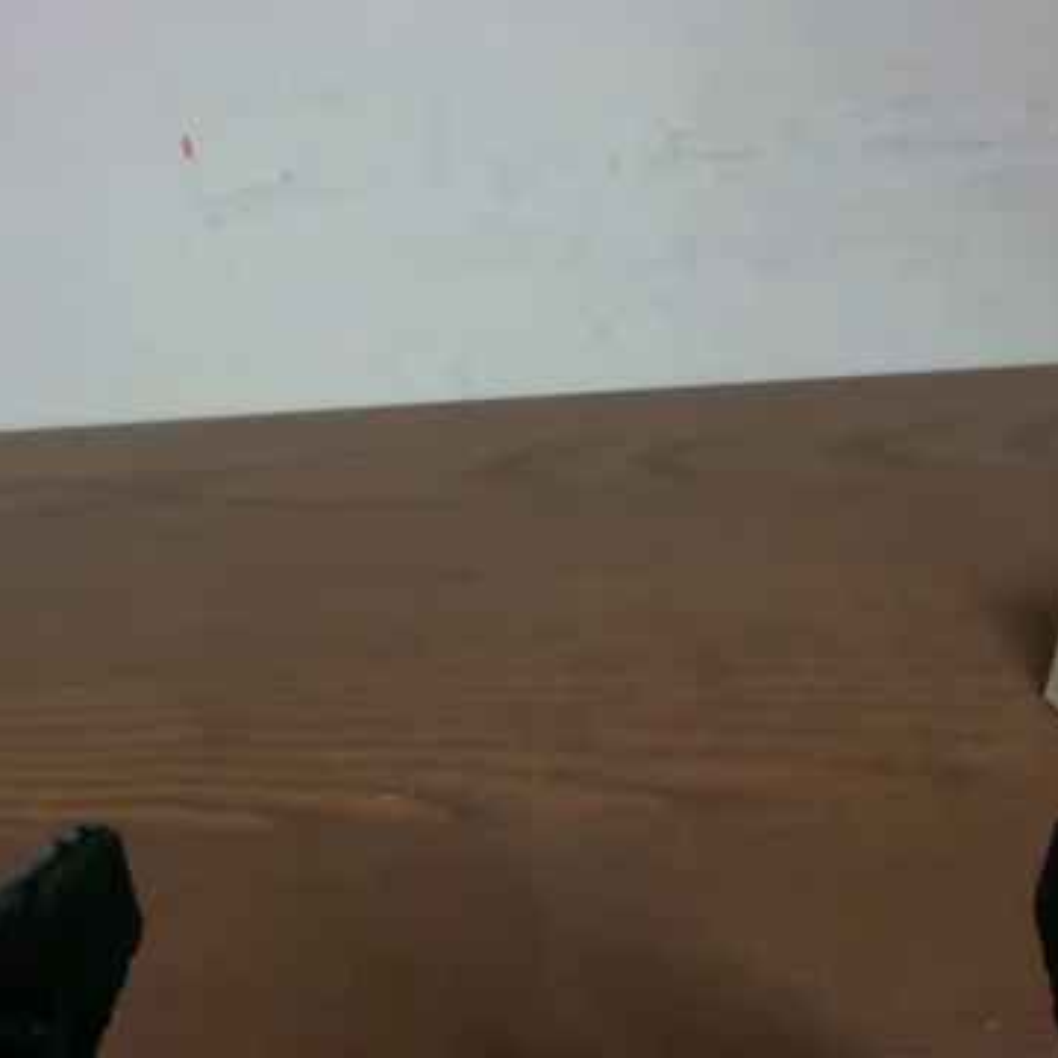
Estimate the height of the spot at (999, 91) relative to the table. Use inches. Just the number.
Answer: 6.5
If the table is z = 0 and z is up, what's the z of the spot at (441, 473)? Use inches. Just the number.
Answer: 0.0
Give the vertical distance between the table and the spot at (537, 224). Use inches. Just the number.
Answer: 4.3
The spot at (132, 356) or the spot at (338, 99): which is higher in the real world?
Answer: spot at (338, 99)
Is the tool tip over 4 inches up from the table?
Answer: yes
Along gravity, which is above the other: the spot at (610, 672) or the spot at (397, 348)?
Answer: spot at (397, 348)
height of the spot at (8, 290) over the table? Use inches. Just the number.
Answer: 3.6
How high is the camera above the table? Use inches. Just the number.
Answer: 9.8
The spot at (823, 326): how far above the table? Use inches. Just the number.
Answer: 1.4
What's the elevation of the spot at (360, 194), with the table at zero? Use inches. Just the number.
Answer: 5.2
